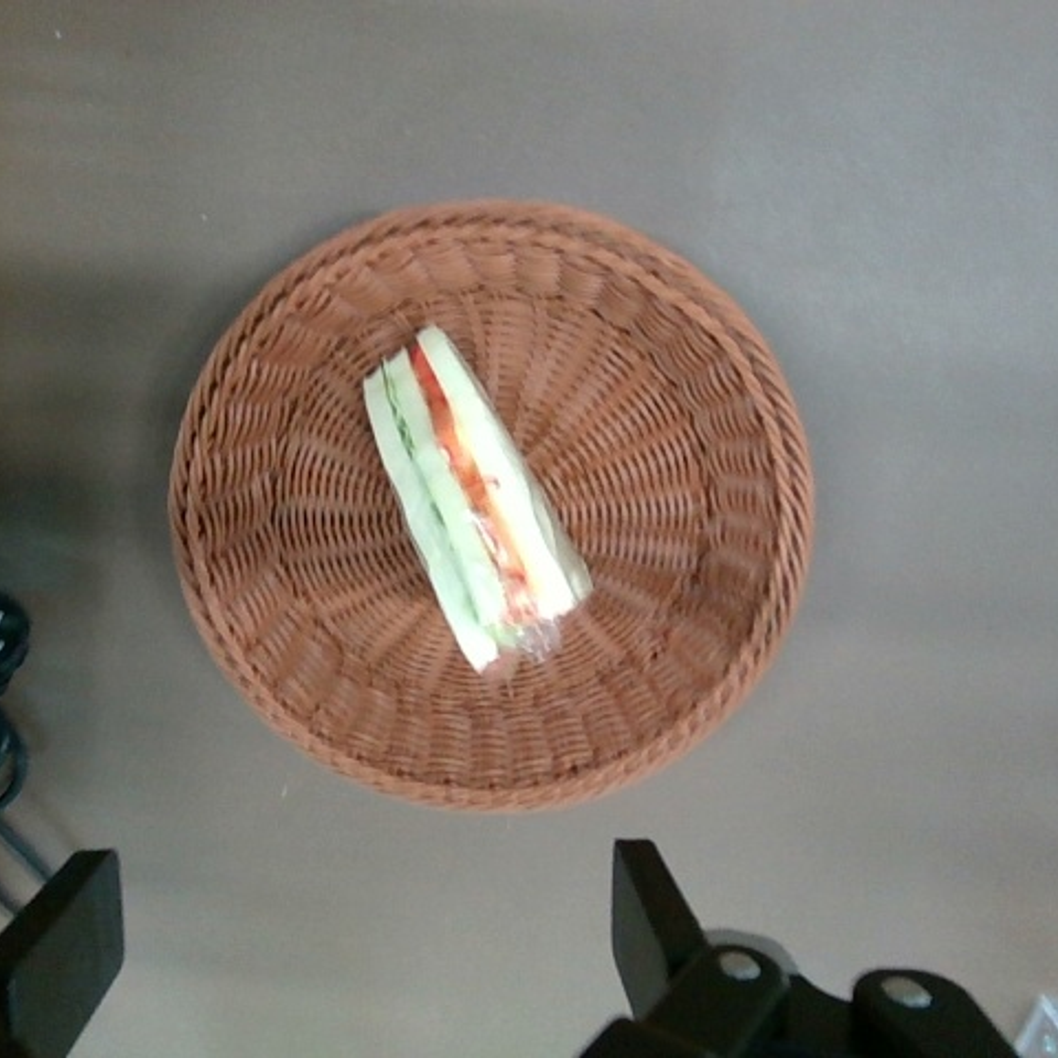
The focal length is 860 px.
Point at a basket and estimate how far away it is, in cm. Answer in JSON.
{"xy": [263, 620], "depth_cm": 43.1}
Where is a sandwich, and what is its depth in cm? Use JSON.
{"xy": [470, 497], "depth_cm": 34.4}
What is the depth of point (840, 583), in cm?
45.5
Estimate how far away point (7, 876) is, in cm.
52.7
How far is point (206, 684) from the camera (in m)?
0.481
